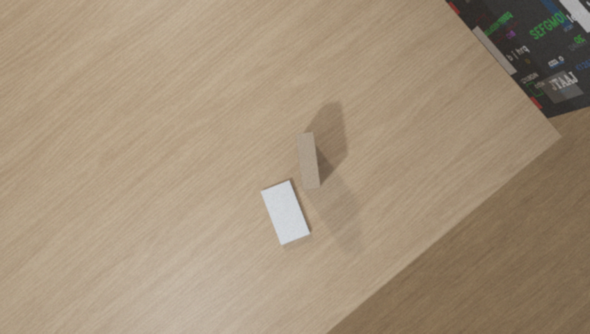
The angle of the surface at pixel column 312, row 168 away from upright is 90°.
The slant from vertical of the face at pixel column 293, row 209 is 90°.
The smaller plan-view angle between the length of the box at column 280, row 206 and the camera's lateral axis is 69°.
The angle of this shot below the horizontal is 87°.
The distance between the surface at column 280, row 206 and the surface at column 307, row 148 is 6 inches.
